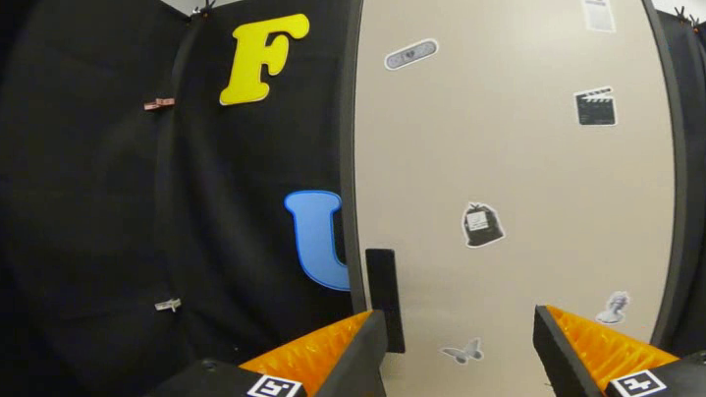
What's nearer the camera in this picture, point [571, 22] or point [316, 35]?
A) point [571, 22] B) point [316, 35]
A
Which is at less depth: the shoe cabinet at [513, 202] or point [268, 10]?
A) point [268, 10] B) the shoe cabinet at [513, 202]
B
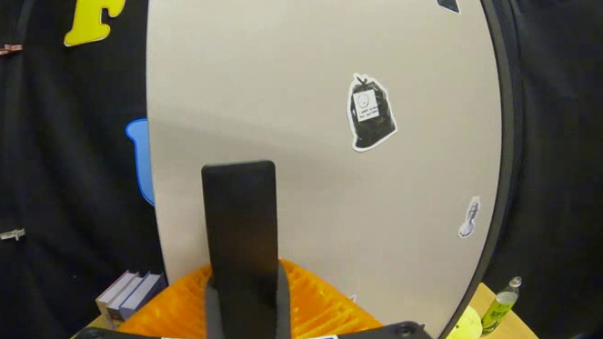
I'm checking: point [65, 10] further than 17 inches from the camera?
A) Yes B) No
A
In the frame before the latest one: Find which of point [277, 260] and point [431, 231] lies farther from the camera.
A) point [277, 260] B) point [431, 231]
A
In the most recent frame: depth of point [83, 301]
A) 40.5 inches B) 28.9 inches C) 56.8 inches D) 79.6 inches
B
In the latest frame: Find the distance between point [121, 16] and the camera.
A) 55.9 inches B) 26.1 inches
B
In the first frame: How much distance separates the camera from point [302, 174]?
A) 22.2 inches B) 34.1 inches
B
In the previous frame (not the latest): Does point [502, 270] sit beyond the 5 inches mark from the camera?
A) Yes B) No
A
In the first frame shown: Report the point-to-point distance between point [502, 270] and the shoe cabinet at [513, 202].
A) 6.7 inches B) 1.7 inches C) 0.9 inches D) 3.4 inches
D
